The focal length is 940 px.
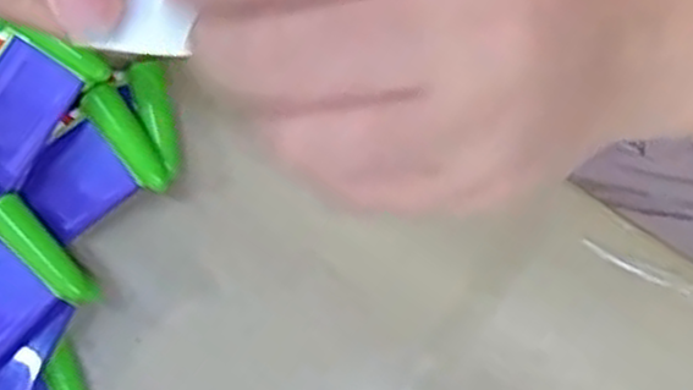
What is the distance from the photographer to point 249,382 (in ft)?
0.972

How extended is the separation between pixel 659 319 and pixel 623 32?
0.133m

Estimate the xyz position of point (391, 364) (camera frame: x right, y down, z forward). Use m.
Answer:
(0.014, 0.054, 0.299)

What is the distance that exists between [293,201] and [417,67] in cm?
13.4

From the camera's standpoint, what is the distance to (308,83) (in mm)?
175

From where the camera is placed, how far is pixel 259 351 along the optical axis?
298 mm

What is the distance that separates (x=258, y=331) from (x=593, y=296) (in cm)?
10.8

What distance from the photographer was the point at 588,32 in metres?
0.203

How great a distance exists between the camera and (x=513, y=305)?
303 mm

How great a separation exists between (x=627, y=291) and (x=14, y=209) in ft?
0.638

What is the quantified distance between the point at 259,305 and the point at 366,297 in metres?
0.034

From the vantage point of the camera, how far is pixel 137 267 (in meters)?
0.296

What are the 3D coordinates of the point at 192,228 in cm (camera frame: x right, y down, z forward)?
(-5.0, 1.1, 30.2)

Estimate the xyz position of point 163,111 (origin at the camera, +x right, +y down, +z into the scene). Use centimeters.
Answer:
(-6.0, -2.7, 30.0)

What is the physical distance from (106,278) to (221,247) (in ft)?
0.124

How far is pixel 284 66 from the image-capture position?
0.173 metres

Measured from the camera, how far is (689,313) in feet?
1.018

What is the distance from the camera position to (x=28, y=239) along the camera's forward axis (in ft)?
0.902
